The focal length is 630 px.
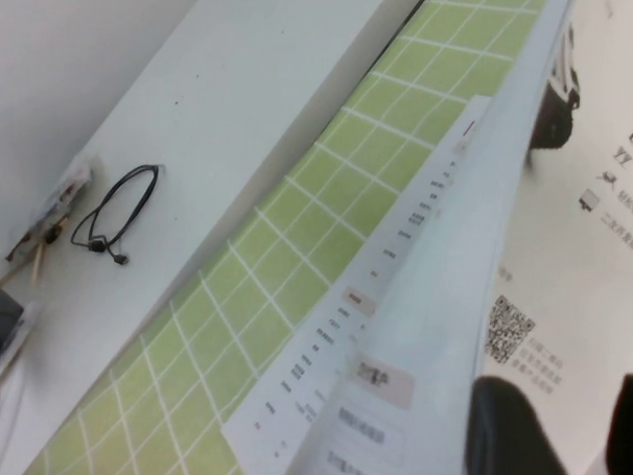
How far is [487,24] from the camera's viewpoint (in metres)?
0.48

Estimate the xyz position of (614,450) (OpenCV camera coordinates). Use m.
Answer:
(0.055, 0.039, 0.117)

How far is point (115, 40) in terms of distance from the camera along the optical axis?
3.446ft

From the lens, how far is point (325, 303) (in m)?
0.42

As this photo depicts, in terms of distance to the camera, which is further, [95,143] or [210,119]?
[95,143]

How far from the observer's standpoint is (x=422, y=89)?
490 millimetres

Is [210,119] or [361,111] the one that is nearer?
[361,111]

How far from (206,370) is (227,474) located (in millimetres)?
97

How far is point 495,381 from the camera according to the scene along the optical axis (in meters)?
0.11

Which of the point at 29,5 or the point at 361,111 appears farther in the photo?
the point at 29,5

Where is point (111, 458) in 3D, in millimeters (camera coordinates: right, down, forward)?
(-160, 173, 494)

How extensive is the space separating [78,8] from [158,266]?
0.57 meters

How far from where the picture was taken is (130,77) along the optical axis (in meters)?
1.08

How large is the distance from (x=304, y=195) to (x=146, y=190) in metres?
0.32

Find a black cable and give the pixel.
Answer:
(117, 212)

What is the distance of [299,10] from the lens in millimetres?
765

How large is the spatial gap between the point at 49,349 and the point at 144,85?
501 millimetres

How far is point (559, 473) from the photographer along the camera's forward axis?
81mm
